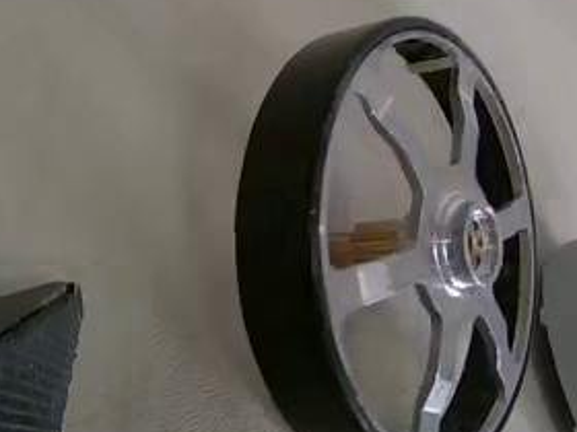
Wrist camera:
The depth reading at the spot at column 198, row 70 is 157mm.
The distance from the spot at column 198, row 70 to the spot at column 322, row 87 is 34mm.
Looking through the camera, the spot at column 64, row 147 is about 122mm away.
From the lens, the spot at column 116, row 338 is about 117mm away.
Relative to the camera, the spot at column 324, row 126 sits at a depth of 127mm.
